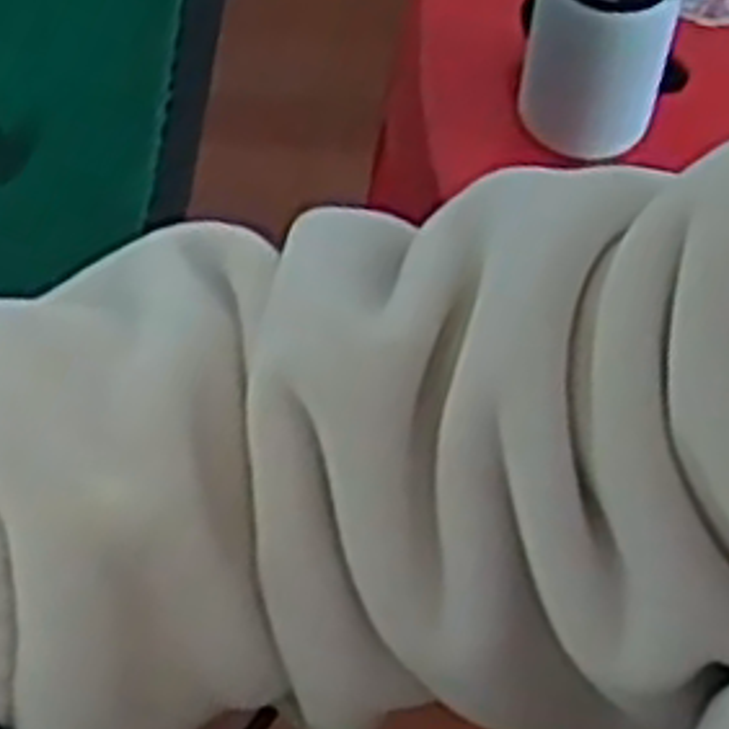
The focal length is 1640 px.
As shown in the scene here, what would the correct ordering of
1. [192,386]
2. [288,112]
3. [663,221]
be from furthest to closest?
[288,112]
[192,386]
[663,221]

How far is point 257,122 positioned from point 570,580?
1.121 metres

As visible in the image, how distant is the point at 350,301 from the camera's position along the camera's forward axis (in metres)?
0.396

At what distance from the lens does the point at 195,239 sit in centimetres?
42.6

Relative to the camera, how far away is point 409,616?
384mm

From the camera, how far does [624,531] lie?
13.72 inches

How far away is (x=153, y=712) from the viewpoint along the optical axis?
0.402 m

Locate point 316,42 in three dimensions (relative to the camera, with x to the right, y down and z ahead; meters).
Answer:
(-0.043, -0.287, 1.448)

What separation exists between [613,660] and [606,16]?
52.0 cm

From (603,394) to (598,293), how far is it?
0.024m

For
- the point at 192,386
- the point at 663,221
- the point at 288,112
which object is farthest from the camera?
the point at 288,112

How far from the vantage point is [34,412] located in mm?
381

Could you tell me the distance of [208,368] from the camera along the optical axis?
0.388m

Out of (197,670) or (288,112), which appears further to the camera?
(288,112)

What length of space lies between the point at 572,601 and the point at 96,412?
116 mm

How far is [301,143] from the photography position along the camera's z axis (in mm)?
1389

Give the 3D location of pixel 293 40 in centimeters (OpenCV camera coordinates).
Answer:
(-6.4, -29.2, 145.9)

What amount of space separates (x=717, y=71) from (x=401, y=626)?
40.02 inches

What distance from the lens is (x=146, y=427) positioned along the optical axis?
37.9cm

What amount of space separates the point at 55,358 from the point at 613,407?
134 mm

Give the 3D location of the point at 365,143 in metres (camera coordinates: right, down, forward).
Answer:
(0.001, -0.180, 1.324)

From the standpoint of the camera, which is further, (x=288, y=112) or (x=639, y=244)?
(x=288, y=112)
